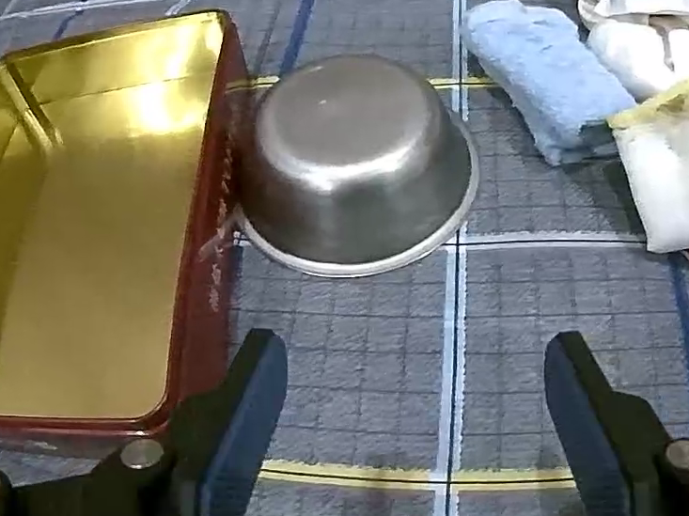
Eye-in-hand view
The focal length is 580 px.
<question>Judging by the image, how wide do you think the steel bowl at (357, 170) is?</question>
<answer>4.5 in</answer>
<question>So how far away from us is the steel bowl at (357, 170) in this picture?</question>
<answer>9.6 in</answer>
